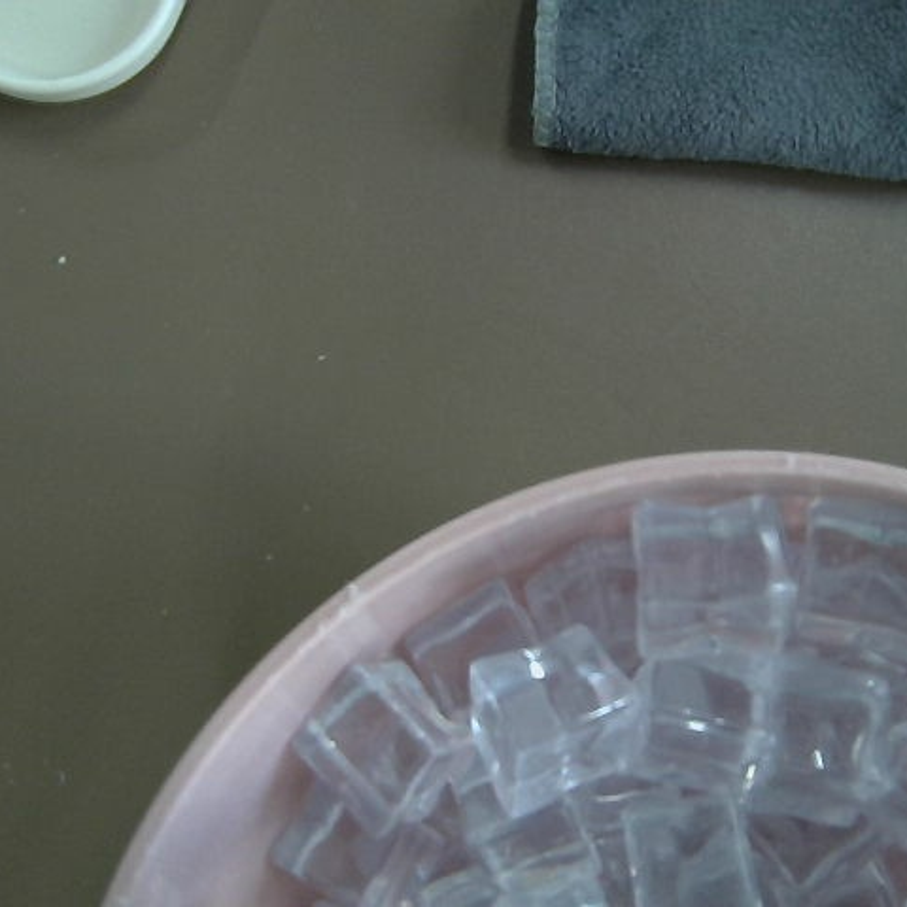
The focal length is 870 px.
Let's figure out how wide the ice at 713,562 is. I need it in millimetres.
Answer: 24
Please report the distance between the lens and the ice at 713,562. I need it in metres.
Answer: 0.146
